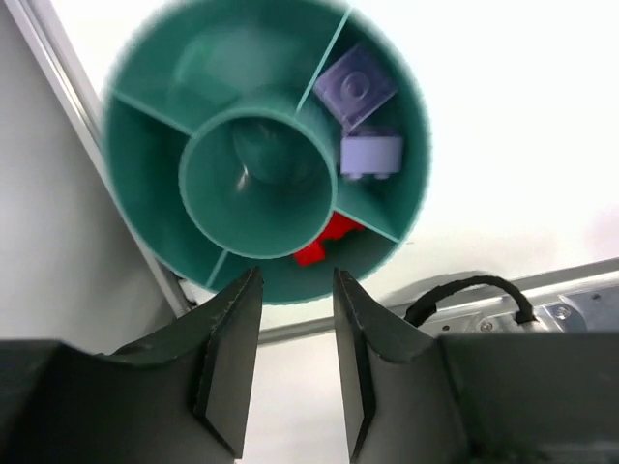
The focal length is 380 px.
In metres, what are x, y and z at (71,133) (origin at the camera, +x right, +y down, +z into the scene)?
(-0.213, -0.087, 0.331)

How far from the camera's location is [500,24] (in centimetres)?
22.2

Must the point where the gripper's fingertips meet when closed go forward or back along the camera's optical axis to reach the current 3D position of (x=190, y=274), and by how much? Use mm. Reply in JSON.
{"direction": "forward", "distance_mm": 47}

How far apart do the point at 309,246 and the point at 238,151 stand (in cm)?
7.6

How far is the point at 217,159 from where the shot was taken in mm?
189

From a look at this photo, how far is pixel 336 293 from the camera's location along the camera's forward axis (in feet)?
0.455

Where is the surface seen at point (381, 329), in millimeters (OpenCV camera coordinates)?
(16, 22, 87)

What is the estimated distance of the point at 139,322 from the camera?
378 millimetres

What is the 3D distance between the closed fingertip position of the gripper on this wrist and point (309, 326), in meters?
0.187

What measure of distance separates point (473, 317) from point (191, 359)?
0.938ft

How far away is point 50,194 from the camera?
0.302m

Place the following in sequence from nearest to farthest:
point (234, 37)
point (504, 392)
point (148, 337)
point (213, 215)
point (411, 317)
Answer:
point (504, 392) < point (148, 337) < point (213, 215) < point (234, 37) < point (411, 317)

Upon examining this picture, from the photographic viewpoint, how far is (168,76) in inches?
8.09

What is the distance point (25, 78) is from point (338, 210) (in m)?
0.286

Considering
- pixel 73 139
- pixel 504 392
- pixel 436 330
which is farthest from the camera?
pixel 73 139

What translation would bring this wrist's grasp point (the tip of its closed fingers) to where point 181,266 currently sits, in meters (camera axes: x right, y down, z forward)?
(-0.061, -0.001, 0.046)

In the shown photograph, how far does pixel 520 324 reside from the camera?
0.981 ft

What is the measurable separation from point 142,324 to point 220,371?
33.7 cm

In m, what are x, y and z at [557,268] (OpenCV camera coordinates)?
(0.192, 0.028, 0.295)

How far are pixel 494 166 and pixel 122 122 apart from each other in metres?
0.230

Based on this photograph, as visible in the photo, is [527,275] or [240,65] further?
[527,275]

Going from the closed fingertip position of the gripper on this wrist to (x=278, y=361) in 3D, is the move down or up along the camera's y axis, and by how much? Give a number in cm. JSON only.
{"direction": "down", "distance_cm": 9.7}

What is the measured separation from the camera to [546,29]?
0.222 metres

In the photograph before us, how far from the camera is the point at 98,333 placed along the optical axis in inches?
12.78

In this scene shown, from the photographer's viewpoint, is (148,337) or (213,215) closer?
(148,337)

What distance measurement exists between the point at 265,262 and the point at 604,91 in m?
0.238

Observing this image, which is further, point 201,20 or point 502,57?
point 502,57
